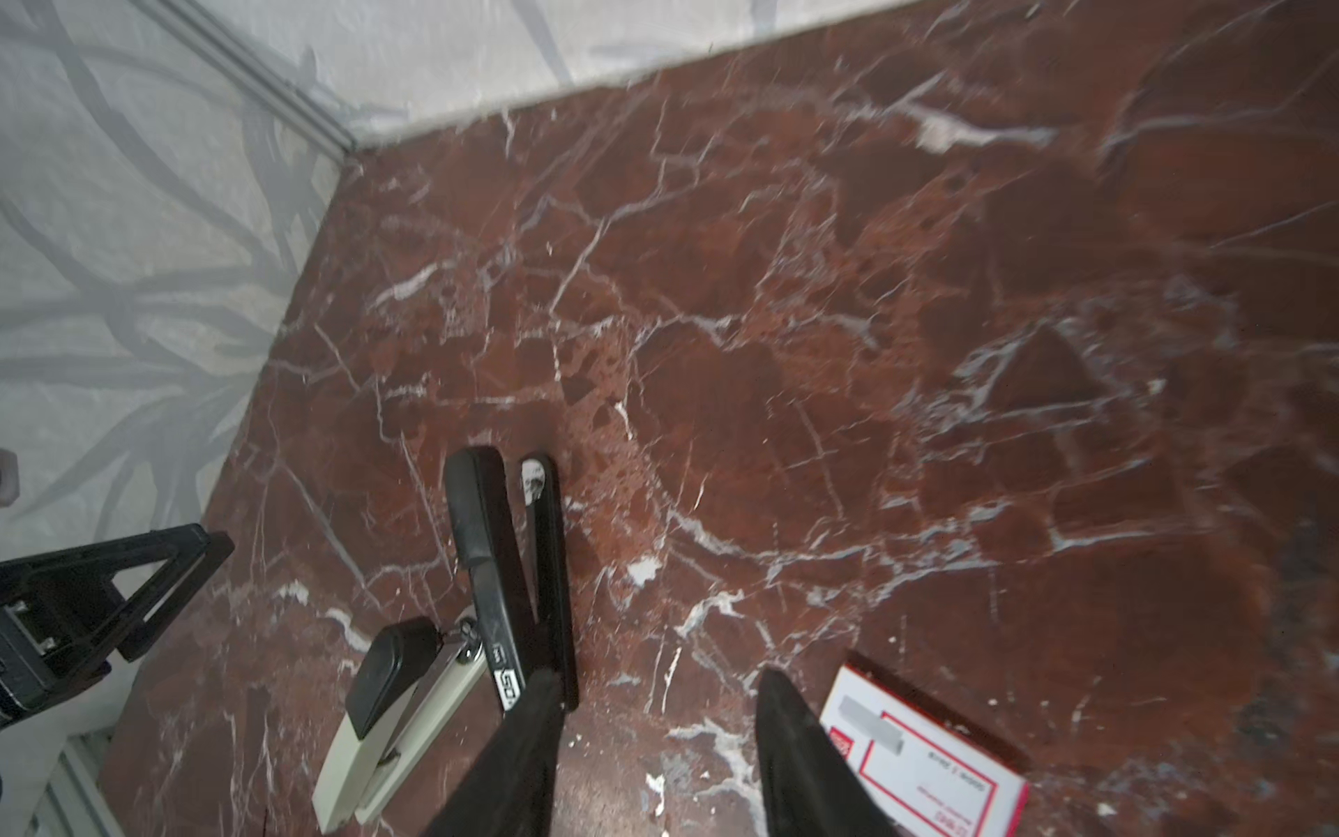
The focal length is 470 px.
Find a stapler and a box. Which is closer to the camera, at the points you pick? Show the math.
Stapler: pixel (420, 669), depth ~ 26.8 cm
Box: pixel (941, 789), depth ~ 18.8 cm
Depths: 18.8 < 26.8
Answer: box
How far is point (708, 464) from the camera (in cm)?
28.0
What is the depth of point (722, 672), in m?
0.244
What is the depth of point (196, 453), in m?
0.580
